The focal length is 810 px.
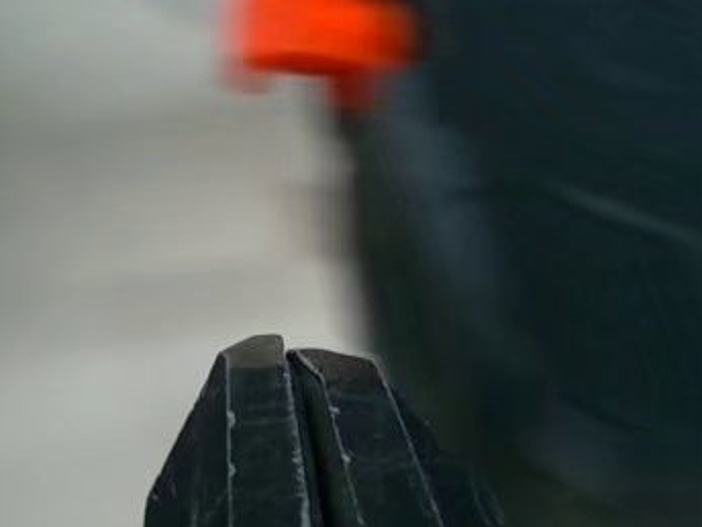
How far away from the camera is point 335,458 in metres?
0.071

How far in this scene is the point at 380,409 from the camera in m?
0.078

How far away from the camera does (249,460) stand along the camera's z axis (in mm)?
68

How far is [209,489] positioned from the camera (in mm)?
66

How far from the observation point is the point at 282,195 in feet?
0.730

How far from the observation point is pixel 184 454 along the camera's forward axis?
0.071 metres

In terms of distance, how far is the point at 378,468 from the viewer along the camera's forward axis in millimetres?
70
